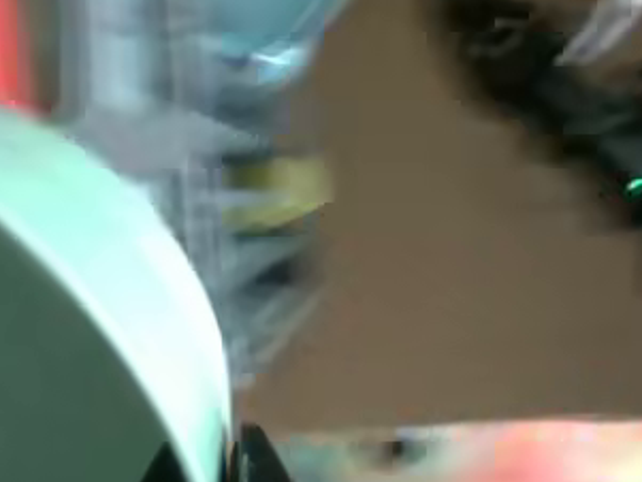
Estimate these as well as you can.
Question: Point (521, 212) vs the spot near (278, 190): is the first one farther from the camera? Reply YES or NO.
Answer: YES

Question: Distance, point (581, 248) to point (527, 248)?
Answer: 7.3 cm

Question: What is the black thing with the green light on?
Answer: A brown surface

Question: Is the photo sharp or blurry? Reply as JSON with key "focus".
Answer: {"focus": "blurry"}

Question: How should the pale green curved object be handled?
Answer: Grip its rim gently

